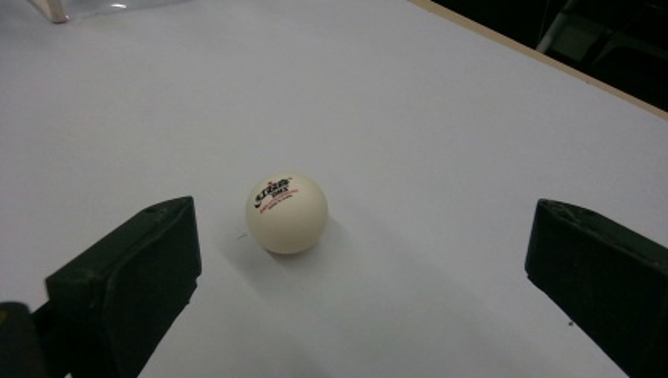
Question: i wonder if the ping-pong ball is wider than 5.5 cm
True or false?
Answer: False

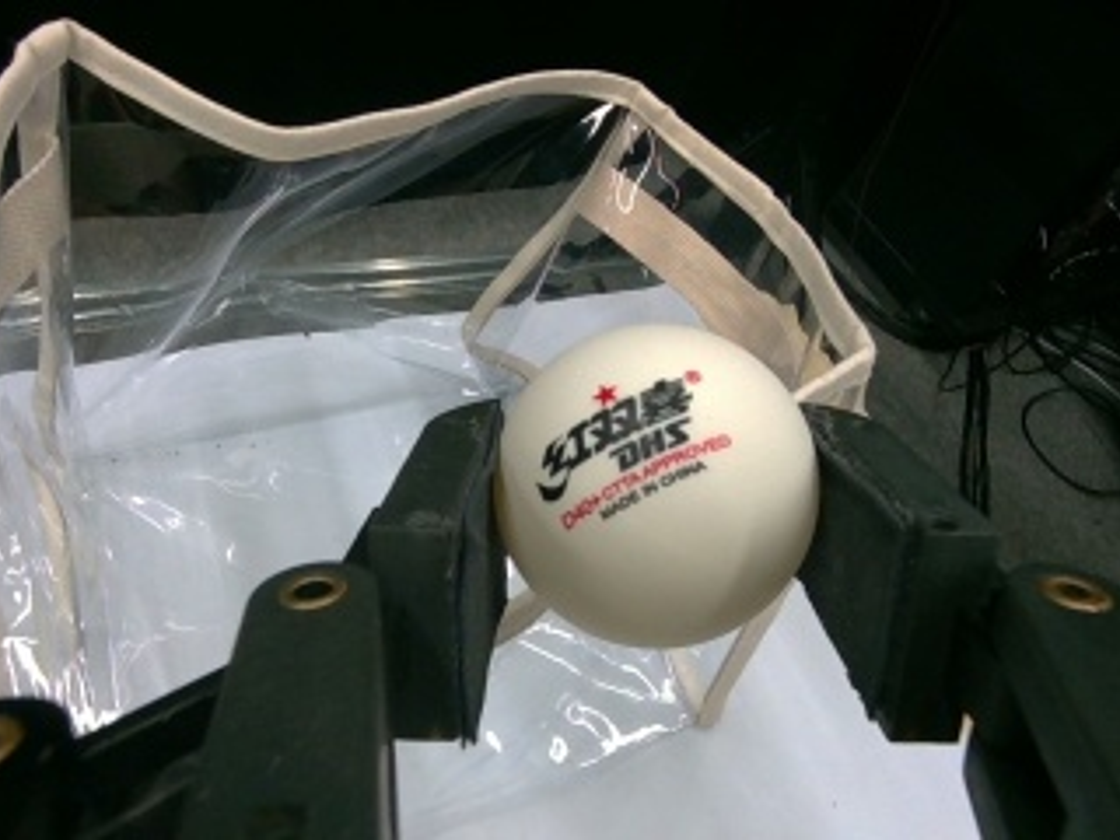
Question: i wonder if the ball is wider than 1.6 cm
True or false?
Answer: True

